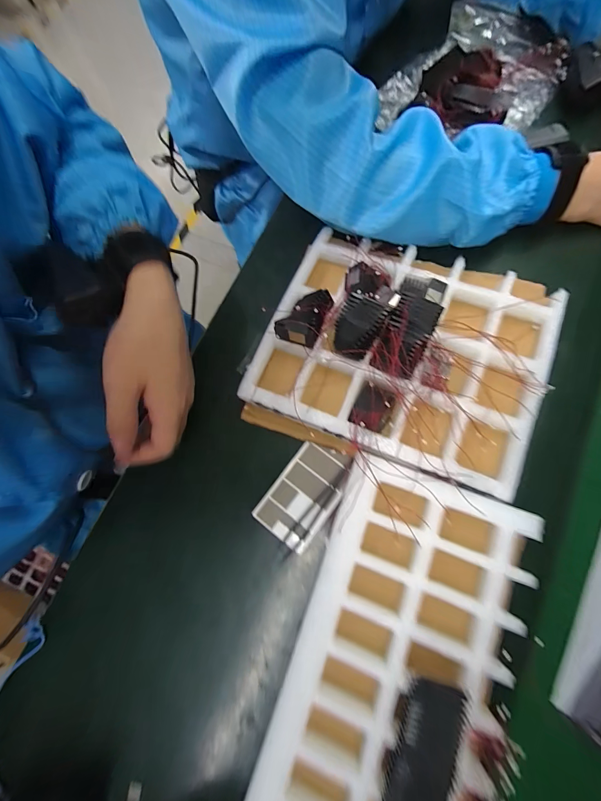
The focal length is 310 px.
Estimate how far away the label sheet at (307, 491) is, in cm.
29.1
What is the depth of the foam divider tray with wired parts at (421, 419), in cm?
29.6
